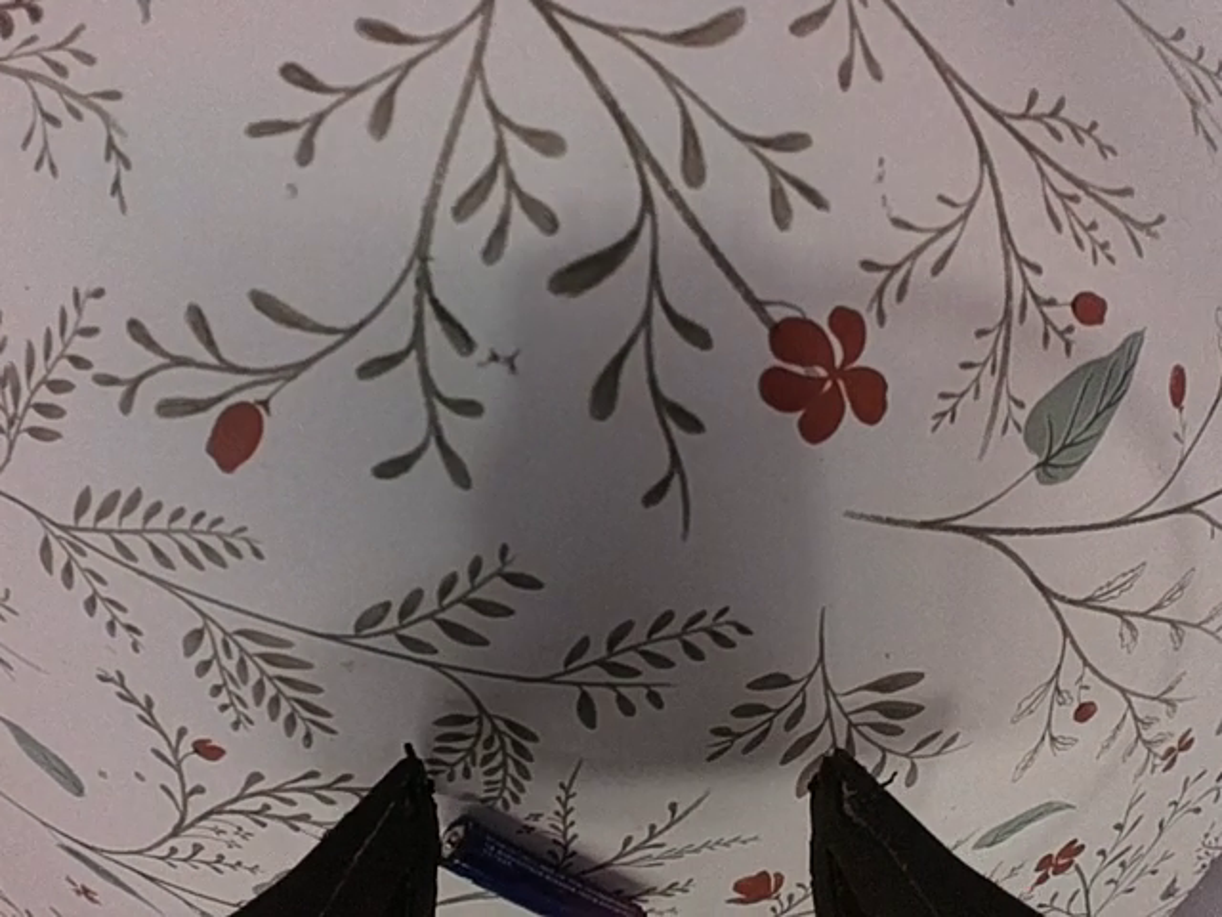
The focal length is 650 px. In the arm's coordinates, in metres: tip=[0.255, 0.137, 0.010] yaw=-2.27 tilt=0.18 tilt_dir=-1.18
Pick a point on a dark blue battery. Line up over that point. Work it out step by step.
Dark blue battery: pixel (520, 877)
Spot straight below the gripper: (619, 764)
Gap right in the picture ~ -0.020 m
Gap up in the picture ~ -0.026 m
Picture right, in the arm's axes = (cos(yaw), sin(yaw)) = (cos(-2.27), sin(-2.27)) = (-0.644, -0.765)
Picture up, in the arm's axes = (-sin(yaw), cos(yaw)) = (0.765, -0.644)
Move = gap right * picture right + gap up * picture up = -0.020 * (-0.644, -0.765) + (-0.026) * (0.765, -0.644) = (-0.007, 0.032) m
New position = tip + move = (0.255, 0.137) + (-0.007, 0.032) = (0.248, 0.169) m
Distance to move = sqrt((-0.007)**2 + 0.032**2) = 0.033 m
Lined up before the move (within 0.02 m)? 0.033 >= 0.02, so no
